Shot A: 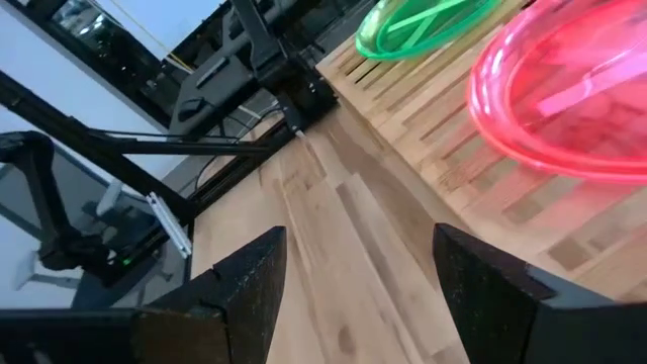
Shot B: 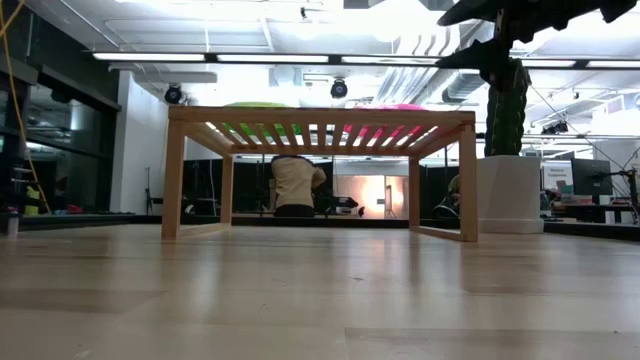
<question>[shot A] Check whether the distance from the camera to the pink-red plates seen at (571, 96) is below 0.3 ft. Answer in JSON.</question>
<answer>{"answer": false}</answer>
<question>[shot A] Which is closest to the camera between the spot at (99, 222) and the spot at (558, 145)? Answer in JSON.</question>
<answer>{"answer": "spot at (558, 145)"}</answer>
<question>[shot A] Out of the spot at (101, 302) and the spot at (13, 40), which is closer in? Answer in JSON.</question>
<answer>{"answer": "spot at (101, 302)"}</answer>
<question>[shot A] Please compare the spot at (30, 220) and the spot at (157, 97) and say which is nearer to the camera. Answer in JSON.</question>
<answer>{"answer": "spot at (30, 220)"}</answer>
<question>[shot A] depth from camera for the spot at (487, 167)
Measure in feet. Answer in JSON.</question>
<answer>{"answer_ft": 0.6}</answer>
